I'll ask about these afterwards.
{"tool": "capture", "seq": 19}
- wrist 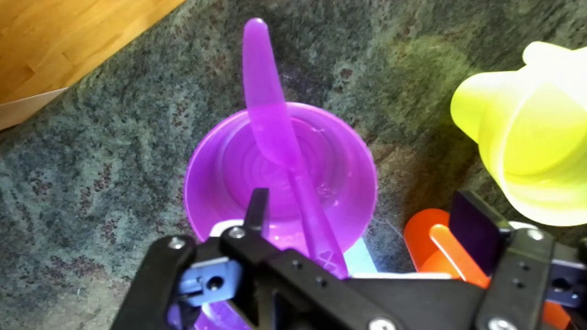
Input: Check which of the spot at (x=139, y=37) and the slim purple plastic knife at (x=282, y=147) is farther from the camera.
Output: The spot at (x=139, y=37)
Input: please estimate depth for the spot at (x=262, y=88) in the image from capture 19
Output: 178 millimeters
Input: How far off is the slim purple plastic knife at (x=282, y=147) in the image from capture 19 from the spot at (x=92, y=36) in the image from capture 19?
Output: 1209 millimeters
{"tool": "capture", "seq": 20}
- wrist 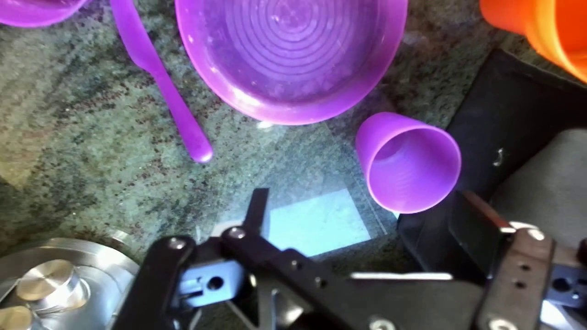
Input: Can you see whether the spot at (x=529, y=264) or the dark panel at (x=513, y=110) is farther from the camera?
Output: The dark panel at (x=513, y=110)
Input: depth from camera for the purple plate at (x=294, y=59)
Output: 302 millimeters
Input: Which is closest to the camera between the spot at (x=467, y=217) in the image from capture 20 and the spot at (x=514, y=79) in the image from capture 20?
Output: The spot at (x=467, y=217) in the image from capture 20
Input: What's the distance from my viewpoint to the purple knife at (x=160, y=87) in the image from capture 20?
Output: 302 millimeters
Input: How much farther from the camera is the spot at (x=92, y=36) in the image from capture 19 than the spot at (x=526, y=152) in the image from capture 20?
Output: 748 millimeters
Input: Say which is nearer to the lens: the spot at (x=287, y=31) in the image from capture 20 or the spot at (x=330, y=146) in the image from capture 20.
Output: The spot at (x=287, y=31) in the image from capture 20
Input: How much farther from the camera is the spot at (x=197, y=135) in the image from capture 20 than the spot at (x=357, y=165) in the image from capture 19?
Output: 95 millimeters
